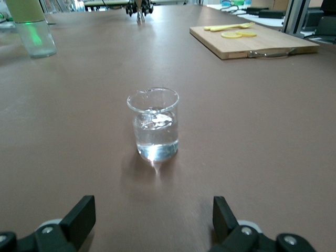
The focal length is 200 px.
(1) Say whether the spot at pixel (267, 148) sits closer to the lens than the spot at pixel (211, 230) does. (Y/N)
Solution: N
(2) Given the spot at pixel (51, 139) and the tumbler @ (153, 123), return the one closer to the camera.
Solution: the tumbler @ (153, 123)
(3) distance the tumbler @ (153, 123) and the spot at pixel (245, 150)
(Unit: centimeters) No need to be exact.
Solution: 10cm
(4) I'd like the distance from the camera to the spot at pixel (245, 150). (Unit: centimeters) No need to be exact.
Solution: 21cm
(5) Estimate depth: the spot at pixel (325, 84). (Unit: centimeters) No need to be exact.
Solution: 33cm
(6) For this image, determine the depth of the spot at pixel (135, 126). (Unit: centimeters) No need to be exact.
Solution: 19cm
